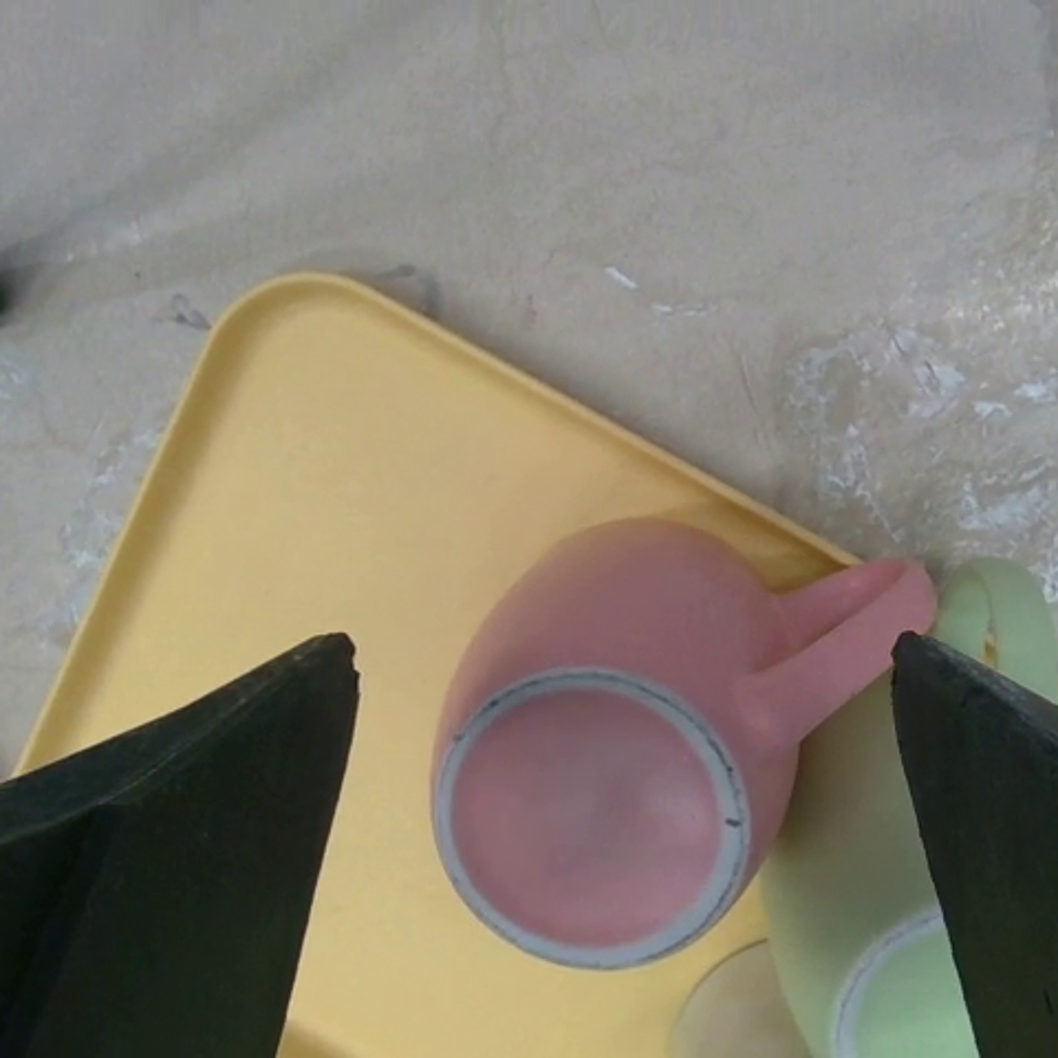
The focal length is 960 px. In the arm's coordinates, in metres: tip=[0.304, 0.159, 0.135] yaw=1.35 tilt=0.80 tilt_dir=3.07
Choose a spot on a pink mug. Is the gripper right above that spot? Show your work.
Pink mug: at (646, 684)
Where the gripper would land: (631, 692)
Offset right in the picture: about 0.003 m
Offset up in the picture: about 0.002 m
Picture right, in the arm's axes = (cos(yaw), sin(yaw)) = (cos(1.35), sin(1.35)) = (0.219, 0.976)
Picture up, in the arm's axes = (-sin(yaw), cos(yaw)) = (-0.976, 0.219)
Move = offset right * picture right + offset up * picture up = 0.003 * (0.219, 0.976) + 0.002 * (-0.976, 0.219) = (-0.001, 0.003) m
Target = tip + move = (0.304, 0.159) + (-0.001, 0.003) = (0.303, 0.162) m
Length of the move = sqrt((-0.001)^2 + 0.003^2) = 0.003 m
Lined up (within 0.02 m)? 0.003 < 0.02, so yes
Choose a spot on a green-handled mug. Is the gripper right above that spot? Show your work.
Green-handled mug: at (854, 913)
Where the gripper would land: (631, 692)
Offset right in the picture: about 0.038 m
Offset up in the picture: about -0.044 m
Picture right, in the arm's axes = (cos(yaw), sin(yaw)) = (cos(1.35), sin(1.35)) = (0.219, 0.976)
Picture up, in the arm's axes = (-sin(yaw), cos(yaw)) = (-0.976, 0.219)
Move = offset right * picture right + offset up * picture up = 0.038 * (0.219, 0.976) + (-0.044) * (-0.976, 0.219) = (0.051, 0.027) m
Target = tip + move = (0.304, 0.159) + (0.051, 0.027) = (0.355, 0.186) m
Length of the move = sqrt(0.051^2 + 0.027^2) = 0.058 m
Lined up (within 0.02 m)? 0.058 >= 0.02, so no
